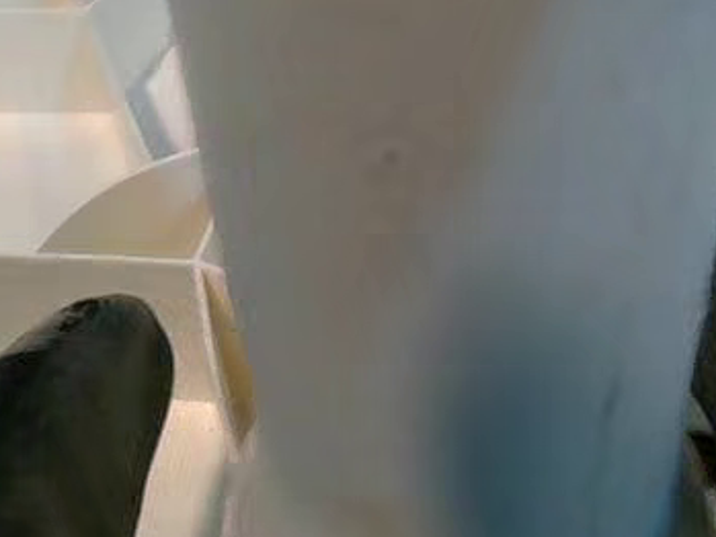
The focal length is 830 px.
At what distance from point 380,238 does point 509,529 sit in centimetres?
2.8

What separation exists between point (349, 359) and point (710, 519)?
0.041 metres

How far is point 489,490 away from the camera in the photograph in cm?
6.7

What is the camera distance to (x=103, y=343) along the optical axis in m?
0.078

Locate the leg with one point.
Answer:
(466, 162)

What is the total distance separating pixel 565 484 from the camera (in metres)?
0.068

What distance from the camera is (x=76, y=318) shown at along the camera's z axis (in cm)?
8.5

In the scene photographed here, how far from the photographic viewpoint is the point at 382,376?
64mm

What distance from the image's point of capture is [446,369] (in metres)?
0.062

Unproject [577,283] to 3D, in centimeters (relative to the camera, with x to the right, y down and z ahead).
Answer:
(1.6, 0.1, 6.2)

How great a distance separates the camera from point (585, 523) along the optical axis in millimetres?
72

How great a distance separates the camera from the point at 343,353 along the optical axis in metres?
0.064

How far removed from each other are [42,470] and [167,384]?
19 mm

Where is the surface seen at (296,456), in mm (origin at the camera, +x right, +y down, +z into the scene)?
(-6, 17, 78)
